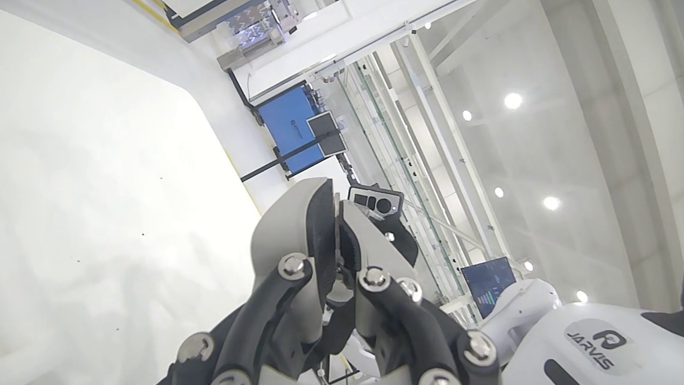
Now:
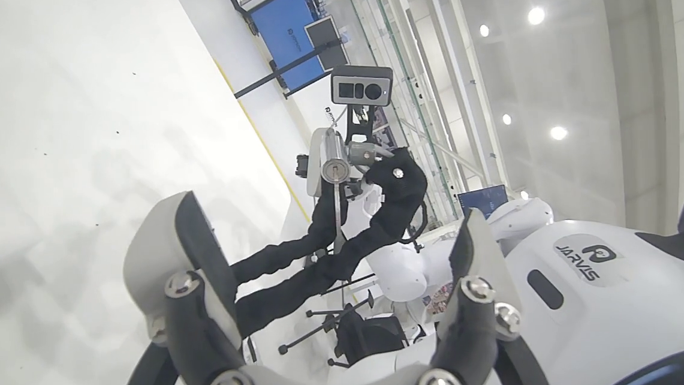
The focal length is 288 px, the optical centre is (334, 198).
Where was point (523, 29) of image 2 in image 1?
[503, 112]
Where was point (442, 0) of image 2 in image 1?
[426, 93]
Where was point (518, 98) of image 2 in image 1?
[507, 173]
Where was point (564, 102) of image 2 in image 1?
[552, 174]
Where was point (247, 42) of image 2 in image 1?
[254, 132]
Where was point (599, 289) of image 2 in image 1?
[615, 378]
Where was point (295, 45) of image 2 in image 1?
[297, 134]
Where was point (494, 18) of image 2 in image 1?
[475, 104]
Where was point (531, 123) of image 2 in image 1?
[523, 195]
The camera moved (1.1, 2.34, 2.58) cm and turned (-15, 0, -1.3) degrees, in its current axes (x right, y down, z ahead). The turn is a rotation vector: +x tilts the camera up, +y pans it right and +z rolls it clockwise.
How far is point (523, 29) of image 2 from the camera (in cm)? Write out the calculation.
In image 1: (503, 112)
Lens distortion: too large to triangulate
Depth ~ 399.8 cm
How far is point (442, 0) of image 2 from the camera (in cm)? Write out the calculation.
In image 1: (426, 93)
Lens distortion: too large to triangulate
Depth ~ 440.3 cm
